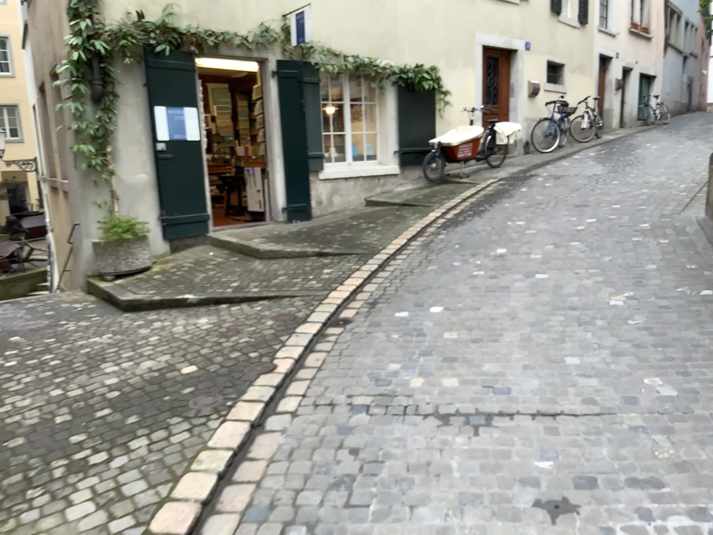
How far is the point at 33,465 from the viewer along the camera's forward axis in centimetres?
283

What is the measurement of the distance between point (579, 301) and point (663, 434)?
1838 mm

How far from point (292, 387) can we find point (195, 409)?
57 centimetres

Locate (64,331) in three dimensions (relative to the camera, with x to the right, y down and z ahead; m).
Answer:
(-2.32, 0.52, 4.86)

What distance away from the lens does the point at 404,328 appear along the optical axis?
14.0 ft

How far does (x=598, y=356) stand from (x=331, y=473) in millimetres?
1820

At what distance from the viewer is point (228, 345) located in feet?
13.6

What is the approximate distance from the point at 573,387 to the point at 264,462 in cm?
166

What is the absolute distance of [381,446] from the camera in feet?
9.23

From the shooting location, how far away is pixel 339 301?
16.4ft

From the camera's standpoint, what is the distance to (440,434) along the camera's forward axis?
286cm

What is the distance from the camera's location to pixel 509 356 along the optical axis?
3.65 metres

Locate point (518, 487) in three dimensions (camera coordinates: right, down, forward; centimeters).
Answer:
(67, 88, 241)

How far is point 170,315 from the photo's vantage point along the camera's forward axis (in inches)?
197

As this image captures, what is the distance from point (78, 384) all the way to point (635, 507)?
3134 mm

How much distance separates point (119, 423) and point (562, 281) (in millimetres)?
3503

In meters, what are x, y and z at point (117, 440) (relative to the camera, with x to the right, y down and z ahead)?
(-1.17, 0.86, 2.99)

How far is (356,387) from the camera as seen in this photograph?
3.44 m
